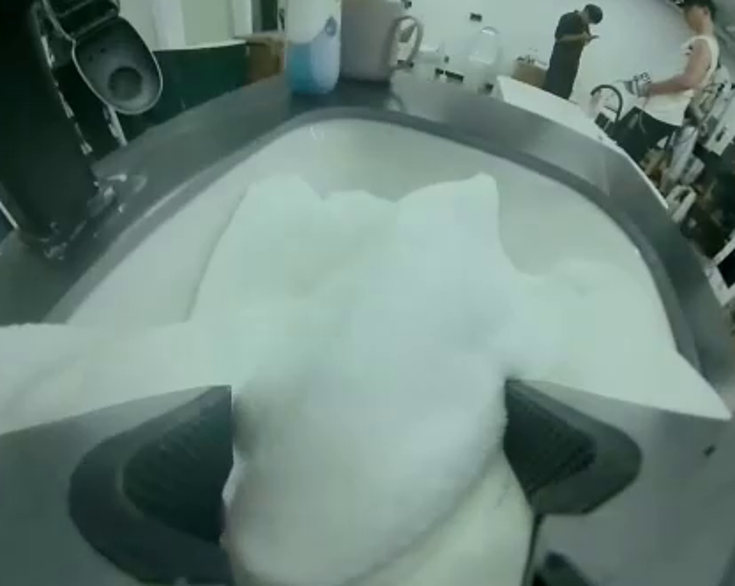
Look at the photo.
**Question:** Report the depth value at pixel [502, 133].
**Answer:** 0.210 m

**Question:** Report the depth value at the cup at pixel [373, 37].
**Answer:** 0.196 m

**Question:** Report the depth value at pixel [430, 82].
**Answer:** 0.282 m

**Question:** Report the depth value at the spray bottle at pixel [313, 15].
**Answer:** 0.139 m

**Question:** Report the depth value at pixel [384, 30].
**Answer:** 0.191 m

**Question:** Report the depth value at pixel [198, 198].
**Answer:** 0.134 m

